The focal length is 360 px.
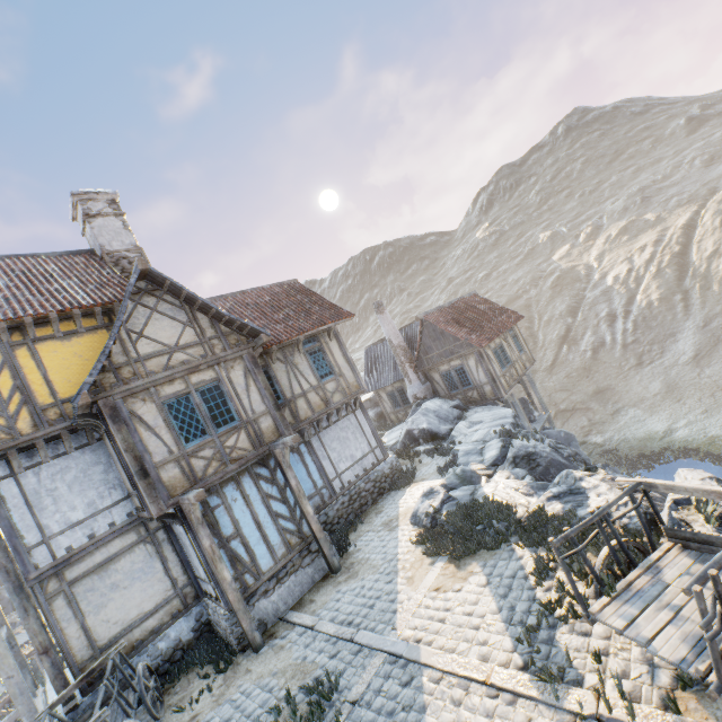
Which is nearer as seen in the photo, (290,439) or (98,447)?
(290,439)

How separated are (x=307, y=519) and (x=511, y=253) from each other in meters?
80.7

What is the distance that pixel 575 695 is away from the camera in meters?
4.54

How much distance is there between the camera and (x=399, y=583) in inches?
333

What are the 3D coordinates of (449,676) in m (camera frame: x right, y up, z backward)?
(1.39, -4.95, -5.67)

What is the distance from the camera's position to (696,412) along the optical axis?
2608 centimetres

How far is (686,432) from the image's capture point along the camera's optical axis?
25078 millimetres

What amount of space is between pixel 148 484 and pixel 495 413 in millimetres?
14212

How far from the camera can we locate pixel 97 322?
10.5 metres

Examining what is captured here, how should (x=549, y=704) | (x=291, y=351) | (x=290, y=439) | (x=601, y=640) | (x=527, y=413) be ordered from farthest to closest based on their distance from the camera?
(x=527, y=413) > (x=291, y=351) > (x=290, y=439) > (x=601, y=640) > (x=549, y=704)

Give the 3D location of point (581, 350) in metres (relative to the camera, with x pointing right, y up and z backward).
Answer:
(24.25, 1.18, -39.69)

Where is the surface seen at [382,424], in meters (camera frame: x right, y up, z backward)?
(1.67, -4.85, -27.47)

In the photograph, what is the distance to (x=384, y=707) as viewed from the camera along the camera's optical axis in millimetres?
5684

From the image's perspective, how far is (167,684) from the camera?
907 centimetres

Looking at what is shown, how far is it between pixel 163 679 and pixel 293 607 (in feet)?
11.7

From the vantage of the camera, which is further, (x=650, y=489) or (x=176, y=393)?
(x=176, y=393)

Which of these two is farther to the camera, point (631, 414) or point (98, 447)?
point (631, 414)

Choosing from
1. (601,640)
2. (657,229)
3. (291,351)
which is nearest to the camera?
(601,640)

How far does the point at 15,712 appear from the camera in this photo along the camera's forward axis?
1131cm

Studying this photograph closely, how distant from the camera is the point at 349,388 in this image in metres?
14.4

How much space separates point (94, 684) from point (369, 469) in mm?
9509

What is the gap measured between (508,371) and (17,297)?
21.0 metres

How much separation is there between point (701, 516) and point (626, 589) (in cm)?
207
